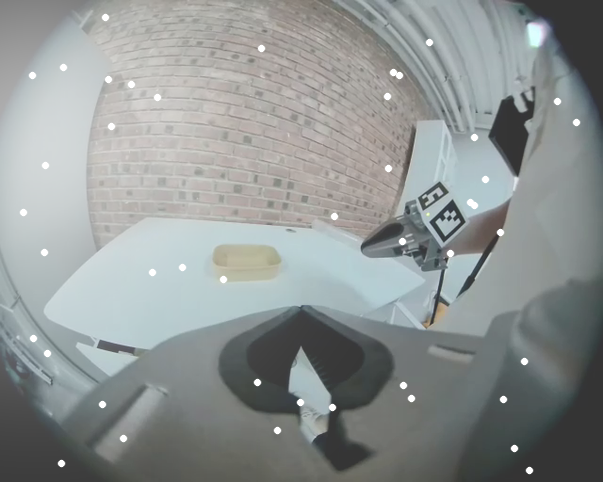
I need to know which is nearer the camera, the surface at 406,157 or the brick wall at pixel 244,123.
The brick wall at pixel 244,123
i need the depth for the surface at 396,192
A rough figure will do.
Approximately 1220 mm
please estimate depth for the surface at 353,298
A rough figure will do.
Approximately 362 mm
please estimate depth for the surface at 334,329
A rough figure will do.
Approximately 69 mm
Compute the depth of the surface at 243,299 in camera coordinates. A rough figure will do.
Approximately 275 mm
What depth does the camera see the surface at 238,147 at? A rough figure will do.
Approximately 558 mm
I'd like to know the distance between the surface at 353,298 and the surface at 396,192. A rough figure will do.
Approximately 1318 mm
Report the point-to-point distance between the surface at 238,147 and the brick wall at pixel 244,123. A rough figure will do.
Approximately 116 mm
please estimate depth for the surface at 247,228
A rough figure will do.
Approximately 647 mm
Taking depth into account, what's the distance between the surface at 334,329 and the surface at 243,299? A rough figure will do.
Approximately 263 mm
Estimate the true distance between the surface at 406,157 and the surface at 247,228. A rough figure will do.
Approximately 1574 mm
